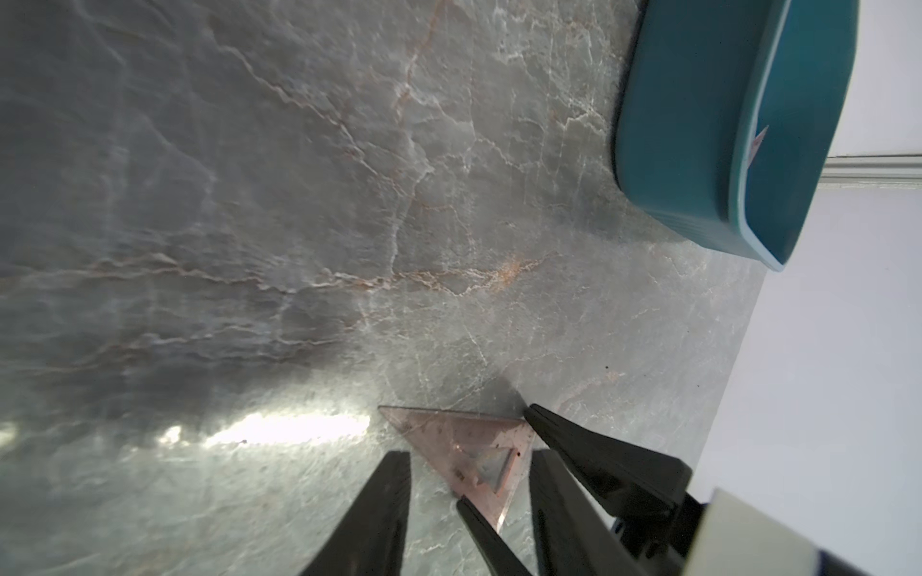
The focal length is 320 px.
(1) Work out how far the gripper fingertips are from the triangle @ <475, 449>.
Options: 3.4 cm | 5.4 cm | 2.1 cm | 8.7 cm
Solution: 8.7 cm
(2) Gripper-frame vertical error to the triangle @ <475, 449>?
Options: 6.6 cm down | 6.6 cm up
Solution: 6.6 cm down
